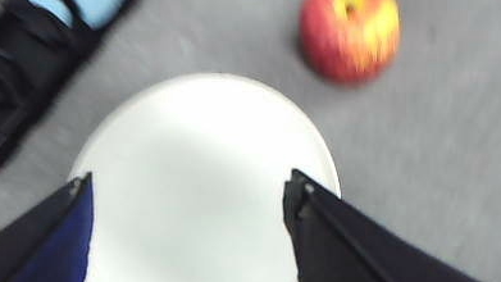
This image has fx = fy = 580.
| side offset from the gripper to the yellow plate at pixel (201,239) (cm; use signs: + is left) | -0.8 |
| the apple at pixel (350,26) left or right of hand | right |
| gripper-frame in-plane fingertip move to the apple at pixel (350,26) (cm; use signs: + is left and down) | (-11.0, 3.9) |
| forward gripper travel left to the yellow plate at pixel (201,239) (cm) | 23.3 |
